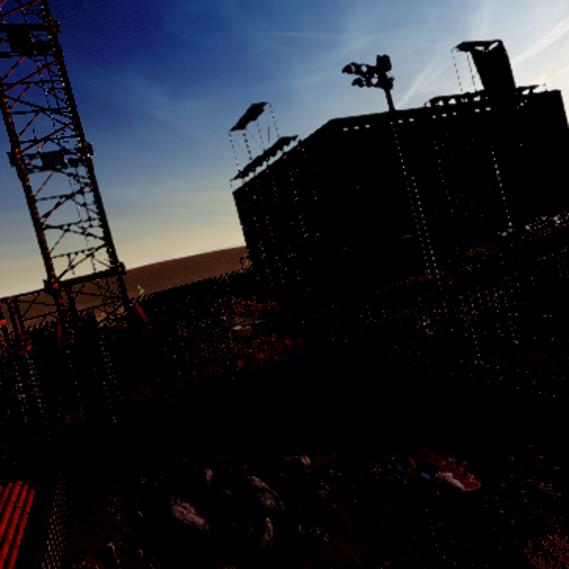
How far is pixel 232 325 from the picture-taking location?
3365 centimetres

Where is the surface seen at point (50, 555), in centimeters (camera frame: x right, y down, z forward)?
(-437, 518, 1114)

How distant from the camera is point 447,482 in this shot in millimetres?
16123

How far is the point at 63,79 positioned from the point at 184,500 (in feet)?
60.1

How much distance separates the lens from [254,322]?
3169cm

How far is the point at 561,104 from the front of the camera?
136 ft

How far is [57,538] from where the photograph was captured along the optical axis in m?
12.5

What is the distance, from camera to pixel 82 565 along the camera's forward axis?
12.9 meters

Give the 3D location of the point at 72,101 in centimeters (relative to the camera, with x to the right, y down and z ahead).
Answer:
(-823, -746, 2116)

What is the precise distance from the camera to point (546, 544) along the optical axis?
18.3ft

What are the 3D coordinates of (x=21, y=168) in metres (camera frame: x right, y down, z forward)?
(-9.72, -4.54, 20.61)

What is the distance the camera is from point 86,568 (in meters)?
12.9

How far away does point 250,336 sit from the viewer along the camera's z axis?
27.2m
